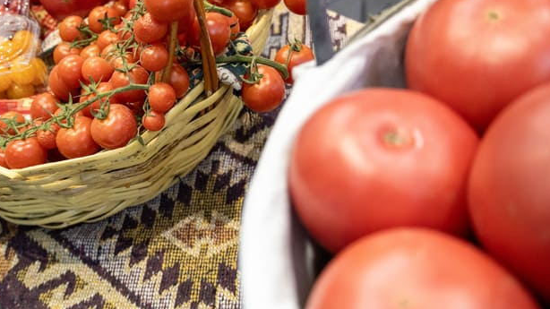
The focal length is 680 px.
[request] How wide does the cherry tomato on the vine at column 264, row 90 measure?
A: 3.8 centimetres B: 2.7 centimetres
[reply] A
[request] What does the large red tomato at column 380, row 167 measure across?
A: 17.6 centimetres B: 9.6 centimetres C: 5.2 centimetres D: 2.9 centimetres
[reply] B
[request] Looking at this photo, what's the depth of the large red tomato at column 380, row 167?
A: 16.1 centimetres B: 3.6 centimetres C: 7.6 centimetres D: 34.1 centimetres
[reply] D
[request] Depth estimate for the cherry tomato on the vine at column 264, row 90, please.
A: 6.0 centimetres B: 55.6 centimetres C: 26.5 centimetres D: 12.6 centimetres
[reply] B
